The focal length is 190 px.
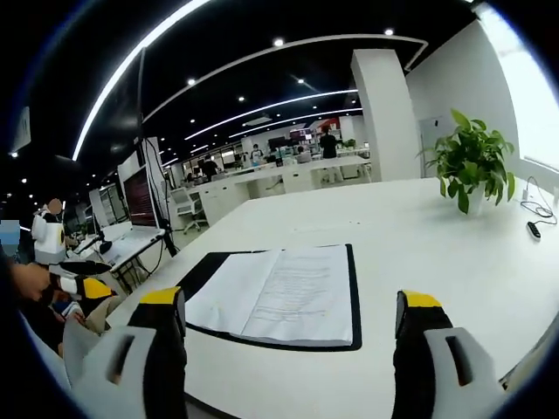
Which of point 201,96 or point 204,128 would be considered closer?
point 201,96

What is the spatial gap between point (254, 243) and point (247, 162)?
17.934 ft

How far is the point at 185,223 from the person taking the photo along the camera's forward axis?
10.608 feet

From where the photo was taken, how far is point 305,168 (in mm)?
2578

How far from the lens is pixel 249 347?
24.7 cm

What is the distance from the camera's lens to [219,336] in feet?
0.899

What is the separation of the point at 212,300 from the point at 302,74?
4.608 metres

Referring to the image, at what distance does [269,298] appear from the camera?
1.135ft

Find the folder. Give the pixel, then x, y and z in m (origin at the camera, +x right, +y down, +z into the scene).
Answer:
(288,292), at (0.003, 0.161, 0.353)

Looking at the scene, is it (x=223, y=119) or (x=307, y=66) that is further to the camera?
(x=223, y=119)

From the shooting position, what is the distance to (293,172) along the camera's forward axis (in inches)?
99.01

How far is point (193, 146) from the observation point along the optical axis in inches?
210.22

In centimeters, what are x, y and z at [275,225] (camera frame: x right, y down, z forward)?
(-4.7, 4.7, 75.3)

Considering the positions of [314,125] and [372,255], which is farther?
[314,125]

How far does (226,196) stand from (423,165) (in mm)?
3590

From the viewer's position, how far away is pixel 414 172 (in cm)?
238.6

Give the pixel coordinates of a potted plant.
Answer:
(472,161)

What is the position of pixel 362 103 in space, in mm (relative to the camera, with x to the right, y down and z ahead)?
(1292, -1889, 2539)

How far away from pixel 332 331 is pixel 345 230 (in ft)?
1.281
